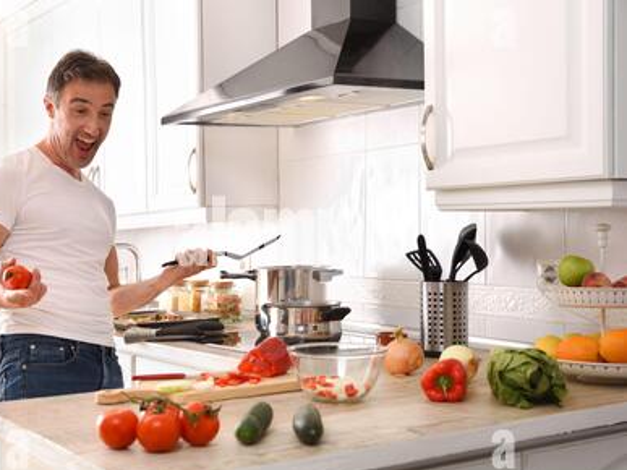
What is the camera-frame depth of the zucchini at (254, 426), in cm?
136.5
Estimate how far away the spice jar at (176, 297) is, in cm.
348.2
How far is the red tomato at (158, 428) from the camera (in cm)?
131.6
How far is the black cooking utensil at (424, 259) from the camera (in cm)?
235.4
